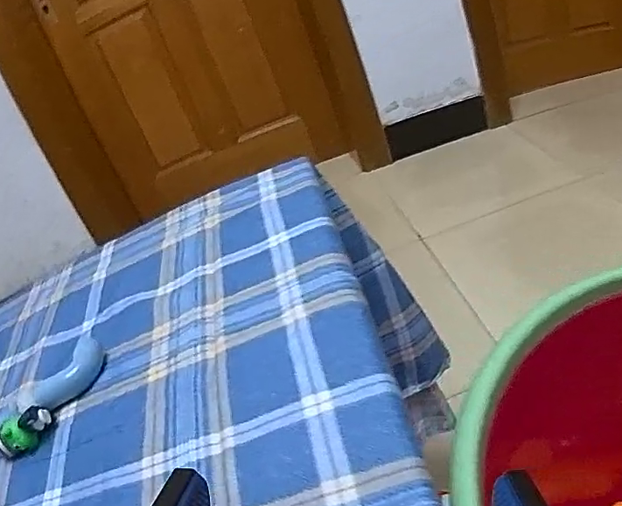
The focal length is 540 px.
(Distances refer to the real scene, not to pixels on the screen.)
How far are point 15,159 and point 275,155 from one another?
2.847 feet

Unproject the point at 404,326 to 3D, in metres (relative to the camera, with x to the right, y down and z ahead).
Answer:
(0.092, 0.073, 0.526)

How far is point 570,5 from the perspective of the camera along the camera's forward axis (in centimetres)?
172.3

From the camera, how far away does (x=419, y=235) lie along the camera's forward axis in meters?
1.317

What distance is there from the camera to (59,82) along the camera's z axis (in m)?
1.562

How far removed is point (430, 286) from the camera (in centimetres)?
114.8

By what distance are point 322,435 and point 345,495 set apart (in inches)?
1.24

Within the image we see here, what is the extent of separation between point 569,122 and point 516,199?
50.4cm

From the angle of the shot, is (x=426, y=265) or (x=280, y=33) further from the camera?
(x=280, y=33)

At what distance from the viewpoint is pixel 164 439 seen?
24.2 cm

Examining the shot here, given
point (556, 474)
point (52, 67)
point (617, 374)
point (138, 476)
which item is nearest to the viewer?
point (138, 476)

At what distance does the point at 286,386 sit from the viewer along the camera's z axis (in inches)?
9.54

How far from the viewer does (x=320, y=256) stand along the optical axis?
0.317 m

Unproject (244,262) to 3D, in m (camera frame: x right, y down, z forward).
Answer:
(-0.043, 0.005, 0.348)

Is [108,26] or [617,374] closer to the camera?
[617,374]

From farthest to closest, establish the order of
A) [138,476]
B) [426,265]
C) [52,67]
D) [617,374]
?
[52,67] > [426,265] > [617,374] > [138,476]

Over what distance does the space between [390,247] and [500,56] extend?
802 mm

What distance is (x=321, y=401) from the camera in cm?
22.7

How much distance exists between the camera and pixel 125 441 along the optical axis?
25.1cm

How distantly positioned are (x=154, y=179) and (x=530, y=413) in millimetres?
1747

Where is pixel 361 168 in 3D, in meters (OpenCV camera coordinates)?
(0.159, -0.273, 1.723)

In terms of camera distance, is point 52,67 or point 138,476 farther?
point 52,67

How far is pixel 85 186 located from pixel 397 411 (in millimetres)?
1609
